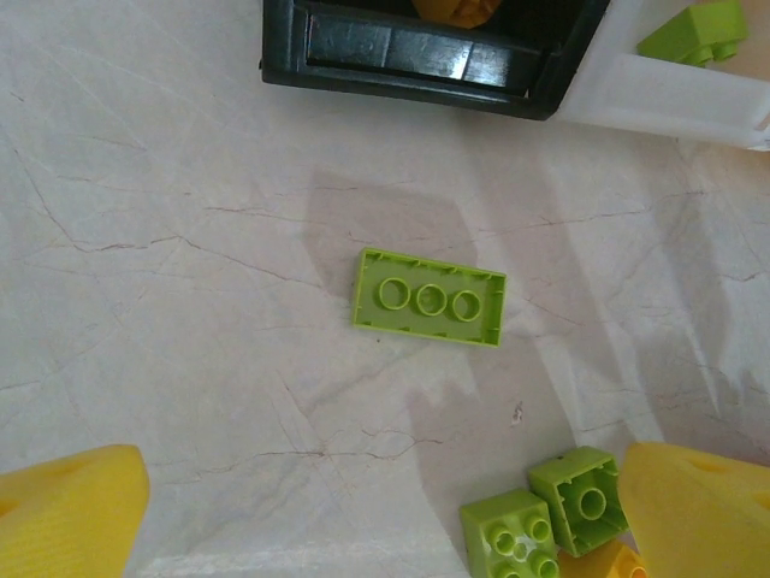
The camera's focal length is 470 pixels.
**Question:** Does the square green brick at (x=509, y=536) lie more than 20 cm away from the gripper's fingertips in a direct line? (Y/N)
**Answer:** N

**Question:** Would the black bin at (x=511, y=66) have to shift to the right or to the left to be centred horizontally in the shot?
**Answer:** left

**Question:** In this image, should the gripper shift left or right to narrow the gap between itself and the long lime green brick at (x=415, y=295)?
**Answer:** right

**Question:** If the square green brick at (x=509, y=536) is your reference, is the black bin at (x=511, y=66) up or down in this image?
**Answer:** up

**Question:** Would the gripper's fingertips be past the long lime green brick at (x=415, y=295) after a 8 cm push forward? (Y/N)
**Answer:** N

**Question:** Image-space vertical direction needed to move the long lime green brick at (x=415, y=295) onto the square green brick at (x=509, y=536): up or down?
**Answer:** down

